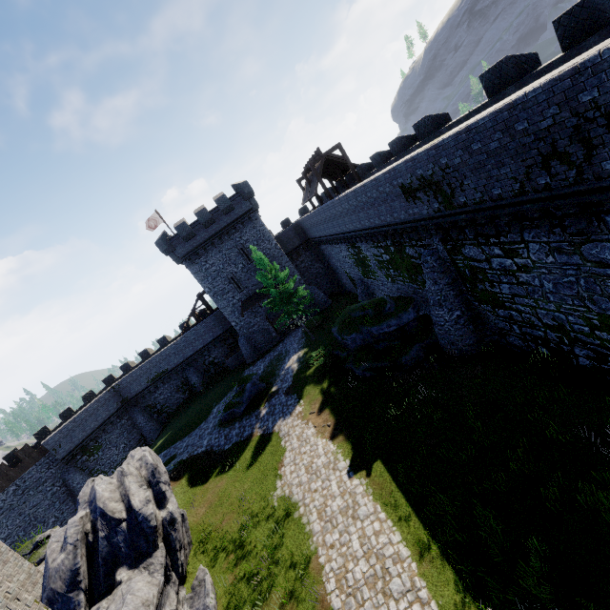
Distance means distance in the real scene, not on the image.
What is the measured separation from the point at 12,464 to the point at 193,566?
1290 inches

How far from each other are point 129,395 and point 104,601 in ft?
103

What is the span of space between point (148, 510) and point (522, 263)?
56.5 ft

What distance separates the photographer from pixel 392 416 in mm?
15695

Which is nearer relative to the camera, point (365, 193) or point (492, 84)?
point (492, 84)

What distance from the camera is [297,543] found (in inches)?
492

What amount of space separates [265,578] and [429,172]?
1660 cm

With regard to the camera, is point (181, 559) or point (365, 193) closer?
point (181, 559)

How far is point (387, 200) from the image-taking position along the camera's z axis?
15.3m

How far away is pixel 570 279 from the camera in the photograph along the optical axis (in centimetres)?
959

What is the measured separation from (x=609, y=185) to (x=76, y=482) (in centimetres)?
4546

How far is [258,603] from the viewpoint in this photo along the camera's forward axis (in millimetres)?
10180

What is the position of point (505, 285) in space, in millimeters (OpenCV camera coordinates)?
(8161, -795, 12406)

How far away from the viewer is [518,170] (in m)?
8.23

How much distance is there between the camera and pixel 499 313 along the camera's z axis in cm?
1392

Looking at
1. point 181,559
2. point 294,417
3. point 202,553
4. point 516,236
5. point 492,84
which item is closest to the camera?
point 516,236

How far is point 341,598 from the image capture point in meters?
9.98

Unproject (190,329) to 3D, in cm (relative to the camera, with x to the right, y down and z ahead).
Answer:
(-1577, 334, 4188)

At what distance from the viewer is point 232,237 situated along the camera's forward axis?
34094mm

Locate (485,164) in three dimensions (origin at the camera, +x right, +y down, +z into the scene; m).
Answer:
(5.34, -4.16, 9.02)

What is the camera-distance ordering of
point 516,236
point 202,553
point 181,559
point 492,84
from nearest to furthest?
point 516,236 < point 492,84 < point 181,559 < point 202,553

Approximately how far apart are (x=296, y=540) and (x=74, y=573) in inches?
313

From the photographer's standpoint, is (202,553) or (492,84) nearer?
(492,84)
